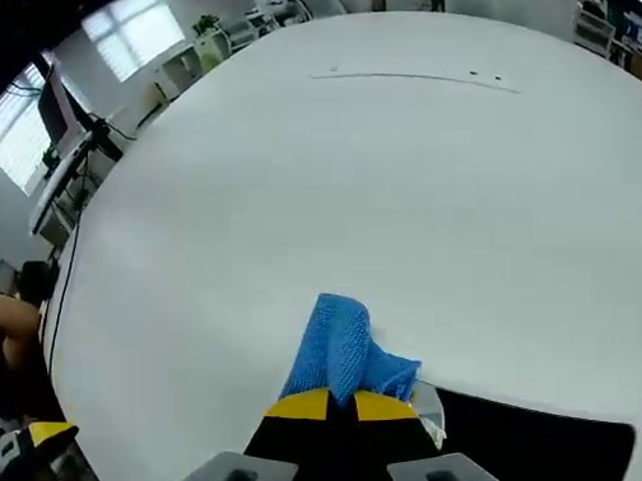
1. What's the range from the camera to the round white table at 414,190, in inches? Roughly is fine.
7 inches
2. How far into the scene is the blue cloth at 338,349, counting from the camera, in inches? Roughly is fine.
4 inches
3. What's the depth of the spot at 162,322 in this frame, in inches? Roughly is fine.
7 inches
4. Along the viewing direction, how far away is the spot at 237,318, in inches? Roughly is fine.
6 inches
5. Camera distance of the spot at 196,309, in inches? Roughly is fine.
7 inches
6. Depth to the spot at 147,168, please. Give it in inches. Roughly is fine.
14 inches
